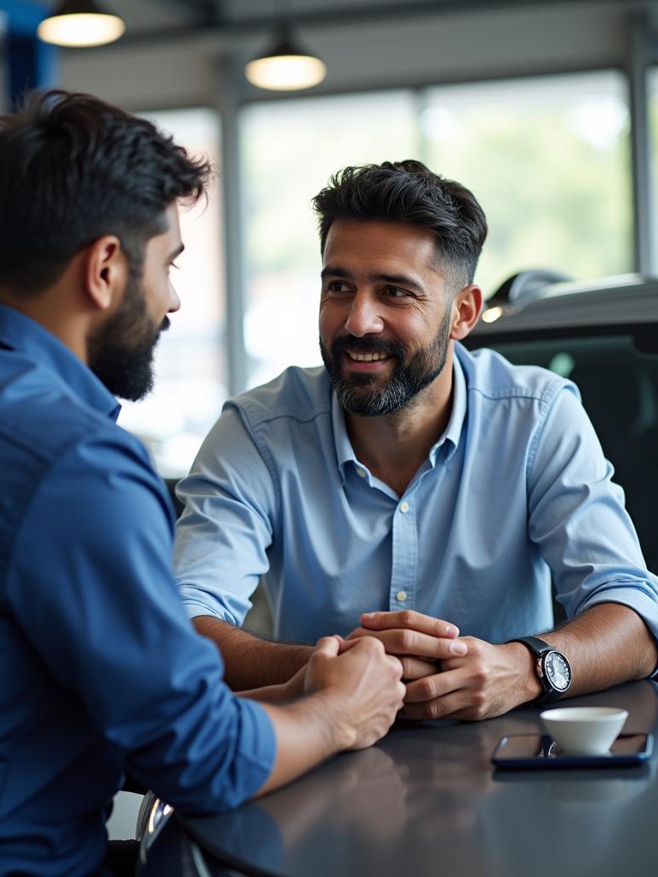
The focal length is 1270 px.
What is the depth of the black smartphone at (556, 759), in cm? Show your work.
Opposite edges: (491, 753), (652, 749)
Real size across the line of sight ≈ 19.3 cm
Size in the image = √((652 − 491)² + (753 − 749)²) = 161 px
Depth = focal length × real size / size in the image = 1270 × 19.3 / 161 = 152.2 cm
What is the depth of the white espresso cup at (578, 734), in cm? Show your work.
Opposite edges: (540, 716), (628, 716)
Real size across the line of sight ≈ 10.4 cm
Size in the image = 628 − 540 = 88 px
Depth = focal length × real size / size in the image = 1270 × 10.4 / 88 = 150.1 cm
